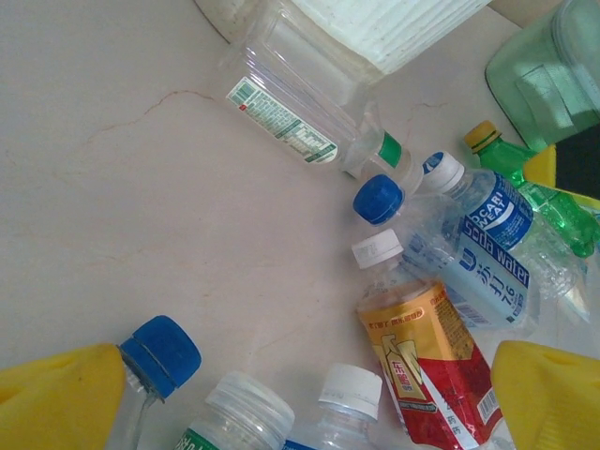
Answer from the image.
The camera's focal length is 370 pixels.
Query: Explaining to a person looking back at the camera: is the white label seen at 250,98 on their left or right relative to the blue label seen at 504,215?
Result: right
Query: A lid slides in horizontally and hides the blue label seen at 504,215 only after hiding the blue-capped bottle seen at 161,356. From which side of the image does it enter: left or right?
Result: left
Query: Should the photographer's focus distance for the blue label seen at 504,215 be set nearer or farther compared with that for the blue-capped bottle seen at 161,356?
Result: farther
